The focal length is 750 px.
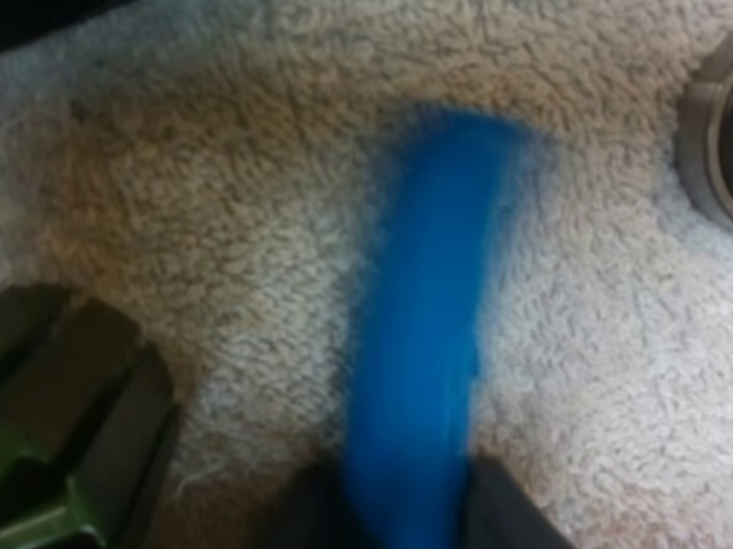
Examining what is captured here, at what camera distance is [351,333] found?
10.5 centimetres

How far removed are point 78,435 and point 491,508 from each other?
1.69 inches

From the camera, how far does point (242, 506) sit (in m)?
0.109

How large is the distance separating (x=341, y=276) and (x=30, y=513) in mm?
47

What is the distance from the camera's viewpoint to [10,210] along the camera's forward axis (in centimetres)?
9.6

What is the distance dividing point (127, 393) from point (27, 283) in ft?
0.074

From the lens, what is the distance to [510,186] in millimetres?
102

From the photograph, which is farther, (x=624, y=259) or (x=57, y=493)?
(x=624, y=259)

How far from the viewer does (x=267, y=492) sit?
0.110 metres

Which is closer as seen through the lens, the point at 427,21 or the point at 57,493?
the point at 57,493

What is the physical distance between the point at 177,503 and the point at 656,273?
0.248 feet

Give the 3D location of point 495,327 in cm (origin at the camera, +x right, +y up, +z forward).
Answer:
(1.8, -0.8, 10.6)

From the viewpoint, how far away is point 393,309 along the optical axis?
0.083 metres

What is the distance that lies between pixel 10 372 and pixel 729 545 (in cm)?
10.8

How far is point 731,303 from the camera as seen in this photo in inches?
4.33

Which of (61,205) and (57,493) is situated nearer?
(57,493)

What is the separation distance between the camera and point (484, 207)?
8.2 cm

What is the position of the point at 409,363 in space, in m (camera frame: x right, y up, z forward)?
(0.005, -0.010, 0.083)

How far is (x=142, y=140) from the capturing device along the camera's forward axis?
95mm

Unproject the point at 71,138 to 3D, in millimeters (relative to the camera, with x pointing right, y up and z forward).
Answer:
(-37, 17, 95)

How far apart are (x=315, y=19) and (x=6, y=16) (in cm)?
3.5
